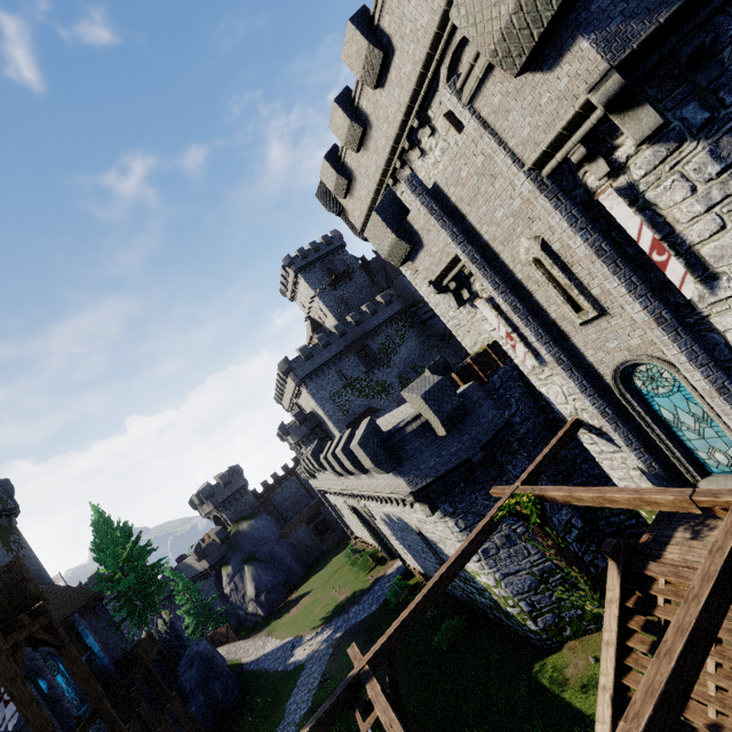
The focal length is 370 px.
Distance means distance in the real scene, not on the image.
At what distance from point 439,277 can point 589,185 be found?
522cm

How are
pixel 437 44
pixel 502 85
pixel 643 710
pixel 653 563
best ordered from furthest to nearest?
1. pixel 437 44
2. pixel 653 563
3. pixel 502 85
4. pixel 643 710

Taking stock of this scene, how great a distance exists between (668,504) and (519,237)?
7.00m

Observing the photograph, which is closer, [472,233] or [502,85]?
[502,85]

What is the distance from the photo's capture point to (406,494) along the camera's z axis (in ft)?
50.4

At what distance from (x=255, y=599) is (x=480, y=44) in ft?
174

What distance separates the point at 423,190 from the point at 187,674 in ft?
120

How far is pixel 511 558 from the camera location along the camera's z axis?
588 inches

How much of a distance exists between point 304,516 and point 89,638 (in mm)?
27012

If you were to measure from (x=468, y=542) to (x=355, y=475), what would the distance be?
41.3 feet

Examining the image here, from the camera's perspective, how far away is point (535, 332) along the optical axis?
1077cm

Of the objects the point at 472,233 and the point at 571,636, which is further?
the point at 571,636

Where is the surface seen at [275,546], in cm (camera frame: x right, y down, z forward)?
(-1209, 2395, 4866)

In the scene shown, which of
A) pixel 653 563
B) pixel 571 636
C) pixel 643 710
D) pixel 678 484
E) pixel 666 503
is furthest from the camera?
pixel 571 636

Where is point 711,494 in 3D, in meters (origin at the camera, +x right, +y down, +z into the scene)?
(5.74, 2.13, 6.07)

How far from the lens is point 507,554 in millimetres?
14961

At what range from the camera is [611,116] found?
6.75 meters

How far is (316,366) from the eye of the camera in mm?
49406

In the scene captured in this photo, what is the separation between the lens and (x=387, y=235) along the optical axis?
12.6 metres

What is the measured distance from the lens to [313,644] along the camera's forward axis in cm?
2944

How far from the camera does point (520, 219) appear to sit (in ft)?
31.6

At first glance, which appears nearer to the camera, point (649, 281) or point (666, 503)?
point (666, 503)

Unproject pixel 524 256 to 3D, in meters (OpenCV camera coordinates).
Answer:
(4.33, -2.99, 10.02)
